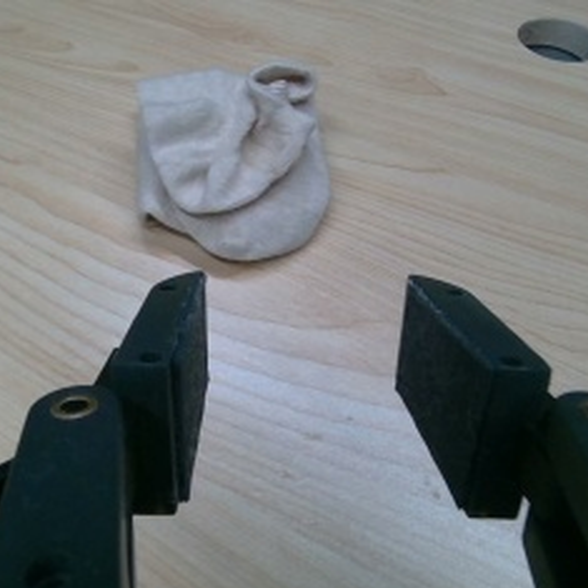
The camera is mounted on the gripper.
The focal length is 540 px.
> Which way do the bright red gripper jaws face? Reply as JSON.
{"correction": "The gripper jaws are black, not bright red.", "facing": "towards each other"}
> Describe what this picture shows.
A folded, light grey piece of fabric lies on a pale surface beyond two open gripper jaws, with a round hole at the upper right.
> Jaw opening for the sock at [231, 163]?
The real-world width of the sock at [231, 163] is close to 83 millimeters.
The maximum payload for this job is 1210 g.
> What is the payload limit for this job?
The payload limit is 1210 g.
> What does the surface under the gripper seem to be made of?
It seems to be made of light wood or a wood-grain laminate.
